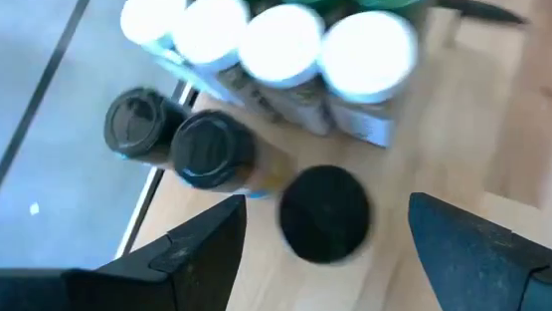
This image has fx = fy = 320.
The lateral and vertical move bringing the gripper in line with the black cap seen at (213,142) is 2.1 in to the left and 0.2 in up.
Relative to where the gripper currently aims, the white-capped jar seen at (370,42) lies 0.9 in to the right and 2.0 in up.
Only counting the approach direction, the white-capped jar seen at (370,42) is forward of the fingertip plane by 2.4 in.
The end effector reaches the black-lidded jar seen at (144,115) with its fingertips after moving 3.8 in to the left, 0.5 in up and 3.0 in forward.
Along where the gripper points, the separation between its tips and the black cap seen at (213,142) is 2.2 in.
